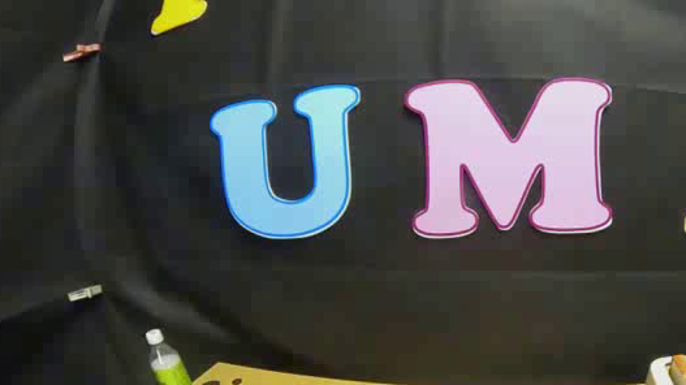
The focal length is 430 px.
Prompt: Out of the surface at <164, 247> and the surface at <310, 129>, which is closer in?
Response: The surface at <310, 129>

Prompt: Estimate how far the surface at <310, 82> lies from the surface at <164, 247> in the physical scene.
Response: ~56 centimeters

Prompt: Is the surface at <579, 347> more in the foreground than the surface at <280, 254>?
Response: Yes

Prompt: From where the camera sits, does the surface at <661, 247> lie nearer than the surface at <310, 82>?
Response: Yes

